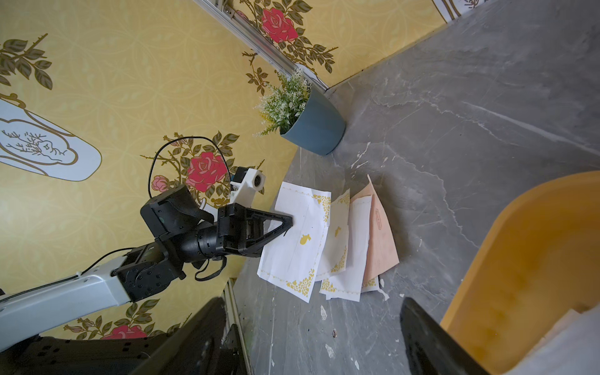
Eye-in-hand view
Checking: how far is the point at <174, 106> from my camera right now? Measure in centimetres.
63.0
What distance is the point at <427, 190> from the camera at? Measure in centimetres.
28.0
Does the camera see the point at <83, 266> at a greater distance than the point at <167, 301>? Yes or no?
No.
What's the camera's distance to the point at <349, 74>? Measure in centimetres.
65.3
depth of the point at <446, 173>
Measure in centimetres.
26.7
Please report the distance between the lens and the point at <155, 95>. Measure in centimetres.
60.7
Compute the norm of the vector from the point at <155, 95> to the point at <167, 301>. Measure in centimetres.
59.5
